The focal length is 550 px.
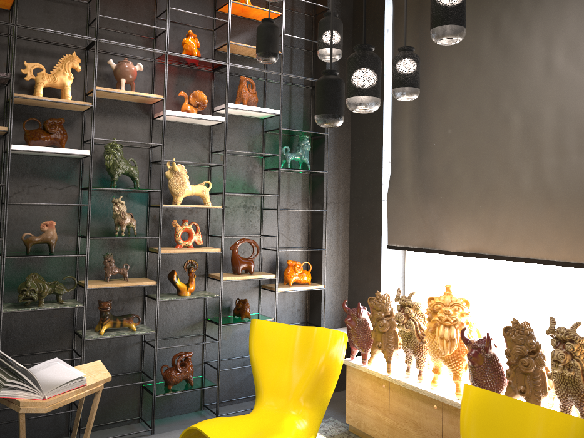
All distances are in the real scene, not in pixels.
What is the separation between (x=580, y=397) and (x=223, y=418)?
187 cm

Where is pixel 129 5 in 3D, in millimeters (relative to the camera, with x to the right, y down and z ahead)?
(-1232, -1611, 4095)

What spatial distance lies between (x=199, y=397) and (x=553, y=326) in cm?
282

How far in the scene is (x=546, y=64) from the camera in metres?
3.44

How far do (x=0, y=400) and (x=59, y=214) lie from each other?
1.30 meters

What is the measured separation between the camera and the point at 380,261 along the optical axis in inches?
186

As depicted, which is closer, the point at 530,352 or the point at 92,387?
the point at 530,352

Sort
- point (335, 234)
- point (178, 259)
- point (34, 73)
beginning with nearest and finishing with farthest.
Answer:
point (34, 73)
point (178, 259)
point (335, 234)

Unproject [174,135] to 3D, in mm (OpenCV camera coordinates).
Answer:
(-921, -658, 4327)

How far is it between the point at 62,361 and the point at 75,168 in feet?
4.33

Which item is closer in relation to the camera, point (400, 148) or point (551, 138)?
point (551, 138)

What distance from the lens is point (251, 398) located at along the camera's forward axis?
4773 millimetres

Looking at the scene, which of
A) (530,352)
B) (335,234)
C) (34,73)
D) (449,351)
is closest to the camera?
(530,352)

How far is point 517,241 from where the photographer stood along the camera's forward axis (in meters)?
3.62

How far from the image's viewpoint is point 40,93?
3.60 metres

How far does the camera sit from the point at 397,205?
4.55m

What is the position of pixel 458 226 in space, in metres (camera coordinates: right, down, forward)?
(1.20, 0.05, 4.00)

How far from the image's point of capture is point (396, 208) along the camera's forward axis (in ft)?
14.9

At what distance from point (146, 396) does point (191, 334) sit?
55 cm

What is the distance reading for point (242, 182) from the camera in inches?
184

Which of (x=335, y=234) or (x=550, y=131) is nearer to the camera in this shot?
(x=550, y=131)

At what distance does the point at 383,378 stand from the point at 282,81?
2.44 metres

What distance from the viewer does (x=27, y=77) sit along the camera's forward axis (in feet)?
11.8
